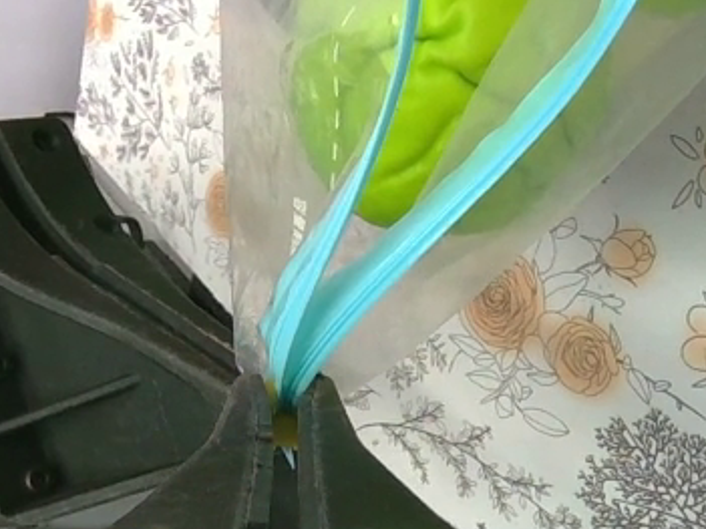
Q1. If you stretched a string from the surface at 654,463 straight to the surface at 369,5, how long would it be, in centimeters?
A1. About 18 cm

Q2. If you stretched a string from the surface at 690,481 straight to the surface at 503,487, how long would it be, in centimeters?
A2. About 8 cm

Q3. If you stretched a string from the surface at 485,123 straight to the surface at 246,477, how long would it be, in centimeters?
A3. About 8 cm

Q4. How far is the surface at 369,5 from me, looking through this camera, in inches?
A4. About 6 in

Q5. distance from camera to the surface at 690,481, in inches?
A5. About 10 in

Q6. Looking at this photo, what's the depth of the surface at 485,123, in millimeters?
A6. About 139 mm

